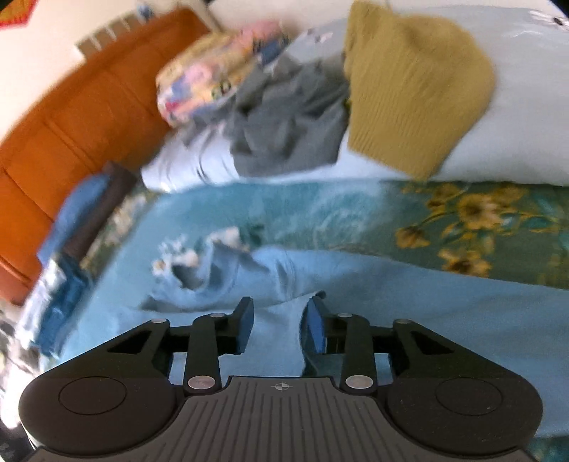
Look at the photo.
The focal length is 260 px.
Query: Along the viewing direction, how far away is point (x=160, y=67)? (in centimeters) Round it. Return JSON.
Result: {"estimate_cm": 101}
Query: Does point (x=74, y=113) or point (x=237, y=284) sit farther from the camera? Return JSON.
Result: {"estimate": "point (x=74, y=113)"}
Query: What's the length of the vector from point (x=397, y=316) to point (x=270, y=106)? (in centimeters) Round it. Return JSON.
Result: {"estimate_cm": 29}
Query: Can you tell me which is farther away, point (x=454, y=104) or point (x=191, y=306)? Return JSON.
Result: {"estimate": "point (x=191, y=306)"}
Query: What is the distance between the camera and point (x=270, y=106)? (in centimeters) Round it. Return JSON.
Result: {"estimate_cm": 31}
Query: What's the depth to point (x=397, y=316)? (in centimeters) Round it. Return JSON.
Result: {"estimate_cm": 18}
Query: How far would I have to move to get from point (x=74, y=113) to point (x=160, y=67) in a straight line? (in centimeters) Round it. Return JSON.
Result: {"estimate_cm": 49}
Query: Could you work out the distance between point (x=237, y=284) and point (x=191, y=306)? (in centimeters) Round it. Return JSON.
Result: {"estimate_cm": 7}
